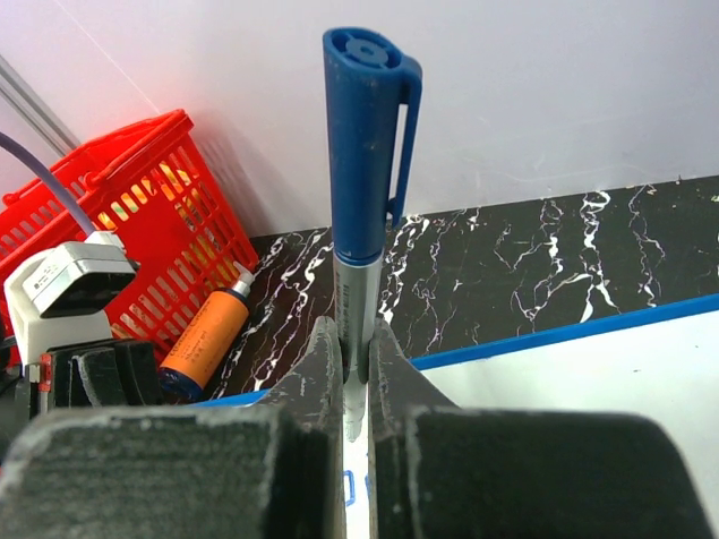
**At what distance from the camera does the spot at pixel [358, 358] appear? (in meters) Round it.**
roughly 0.12 m

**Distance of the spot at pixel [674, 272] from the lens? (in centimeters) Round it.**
roughly 37 cm

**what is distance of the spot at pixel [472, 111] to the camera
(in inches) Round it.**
roughly 18 in

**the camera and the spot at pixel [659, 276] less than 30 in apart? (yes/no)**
yes

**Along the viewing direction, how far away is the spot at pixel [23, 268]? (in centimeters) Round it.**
roughly 24 cm

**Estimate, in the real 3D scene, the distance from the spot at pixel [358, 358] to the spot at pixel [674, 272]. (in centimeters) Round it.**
roughly 36 cm

